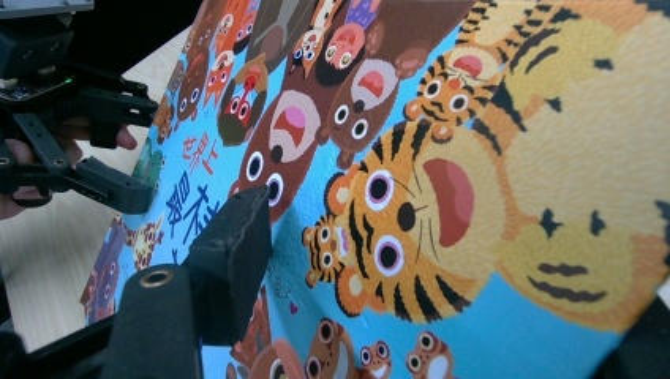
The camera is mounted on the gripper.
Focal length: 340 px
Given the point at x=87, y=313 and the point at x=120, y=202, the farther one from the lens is the point at x=87, y=313.
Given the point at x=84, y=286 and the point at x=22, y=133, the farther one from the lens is the point at x=84, y=286.
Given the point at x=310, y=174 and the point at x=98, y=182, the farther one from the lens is the point at x=98, y=182.
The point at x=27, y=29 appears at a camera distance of 20 cm.
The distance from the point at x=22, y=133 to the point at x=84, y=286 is 15 cm.
